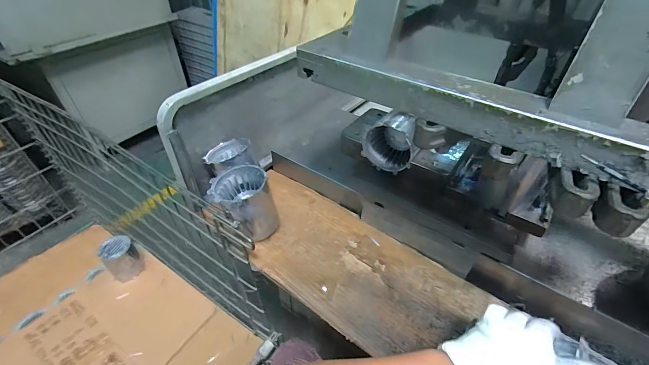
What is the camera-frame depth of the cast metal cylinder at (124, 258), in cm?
96.8
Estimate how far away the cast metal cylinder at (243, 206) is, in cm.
58.7
